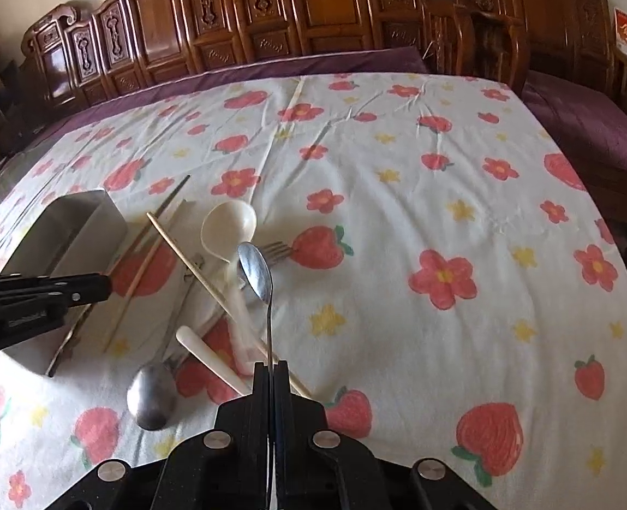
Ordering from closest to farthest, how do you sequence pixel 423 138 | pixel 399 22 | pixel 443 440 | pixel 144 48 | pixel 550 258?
pixel 443 440 → pixel 550 258 → pixel 423 138 → pixel 399 22 → pixel 144 48

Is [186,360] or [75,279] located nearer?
[75,279]

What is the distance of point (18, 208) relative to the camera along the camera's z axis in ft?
1.563

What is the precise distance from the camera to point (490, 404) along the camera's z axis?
0.180 meters

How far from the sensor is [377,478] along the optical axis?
6.1 cm

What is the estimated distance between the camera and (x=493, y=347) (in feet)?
0.678

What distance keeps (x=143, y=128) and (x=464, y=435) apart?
2.204 feet

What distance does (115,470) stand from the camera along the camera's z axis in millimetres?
54

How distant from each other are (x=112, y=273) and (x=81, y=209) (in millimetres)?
124

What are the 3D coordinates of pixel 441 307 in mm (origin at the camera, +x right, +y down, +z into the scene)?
(95, 36, 233)

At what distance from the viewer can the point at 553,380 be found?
0.595 feet

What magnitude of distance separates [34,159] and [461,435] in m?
1.059

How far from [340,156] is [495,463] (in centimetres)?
33.4

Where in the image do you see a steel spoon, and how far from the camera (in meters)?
(256,272), 0.160 meters

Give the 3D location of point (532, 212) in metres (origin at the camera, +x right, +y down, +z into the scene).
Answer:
(0.224, -0.048, 0.287)

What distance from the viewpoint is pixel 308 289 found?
10.17 inches

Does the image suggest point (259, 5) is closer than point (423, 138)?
No

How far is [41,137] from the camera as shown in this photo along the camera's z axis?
1219mm
